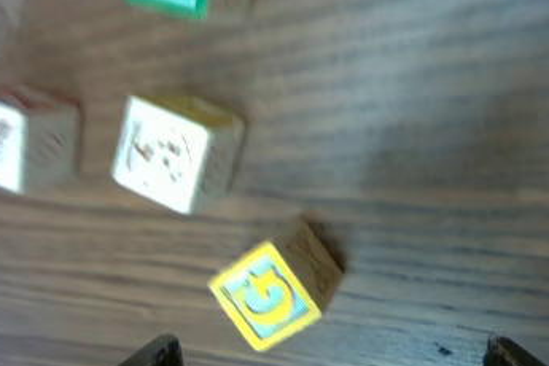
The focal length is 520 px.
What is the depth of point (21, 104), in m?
0.19
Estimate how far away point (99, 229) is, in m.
0.22
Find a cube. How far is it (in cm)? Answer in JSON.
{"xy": [276, 288], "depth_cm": 16.6}
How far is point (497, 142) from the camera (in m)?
0.17
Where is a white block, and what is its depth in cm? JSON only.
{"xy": [13, 121], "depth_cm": 18.0}
